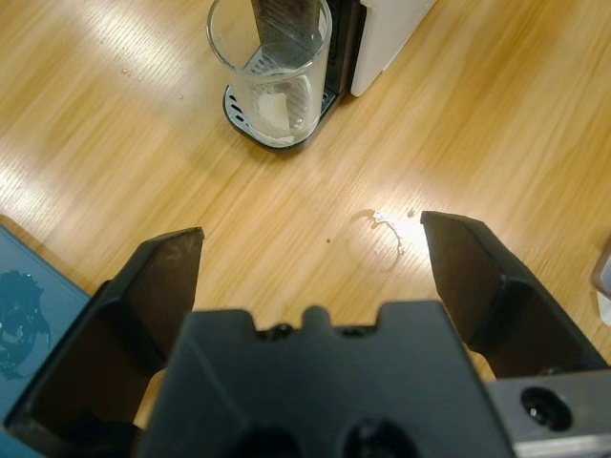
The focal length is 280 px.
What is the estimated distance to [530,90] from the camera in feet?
0.912

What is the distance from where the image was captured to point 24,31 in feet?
0.909

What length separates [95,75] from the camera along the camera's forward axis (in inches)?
10.70

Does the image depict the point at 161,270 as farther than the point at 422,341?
Yes

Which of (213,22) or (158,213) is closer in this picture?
(213,22)

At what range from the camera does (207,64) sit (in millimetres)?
275

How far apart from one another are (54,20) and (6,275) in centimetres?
26.5

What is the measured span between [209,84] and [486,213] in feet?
0.947

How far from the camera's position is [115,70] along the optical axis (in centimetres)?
27.3

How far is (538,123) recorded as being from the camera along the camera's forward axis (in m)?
0.273

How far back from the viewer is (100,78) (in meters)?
0.271

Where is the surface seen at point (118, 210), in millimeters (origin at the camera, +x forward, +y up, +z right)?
(256, 33, -175)

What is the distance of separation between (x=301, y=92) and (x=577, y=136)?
284 millimetres

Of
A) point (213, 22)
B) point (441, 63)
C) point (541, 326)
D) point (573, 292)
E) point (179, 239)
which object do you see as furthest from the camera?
point (441, 63)

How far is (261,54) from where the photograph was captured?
0.242 m

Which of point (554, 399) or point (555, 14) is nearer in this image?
point (554, 399)

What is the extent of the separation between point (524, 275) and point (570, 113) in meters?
0.319

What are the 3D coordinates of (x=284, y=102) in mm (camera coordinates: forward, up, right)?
(183, 94, -18)

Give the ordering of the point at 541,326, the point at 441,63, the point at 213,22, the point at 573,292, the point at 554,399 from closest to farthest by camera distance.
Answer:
the point at 554,399, the point at 541,326, the point at 213,22, the point at 573,292, the point at 441,63

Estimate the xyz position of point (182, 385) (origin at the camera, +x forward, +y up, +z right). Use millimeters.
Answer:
(47, -23, -21)

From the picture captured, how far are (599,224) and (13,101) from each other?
580 mm

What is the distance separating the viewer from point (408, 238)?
10.14 inches

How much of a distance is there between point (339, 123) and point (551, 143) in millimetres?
207
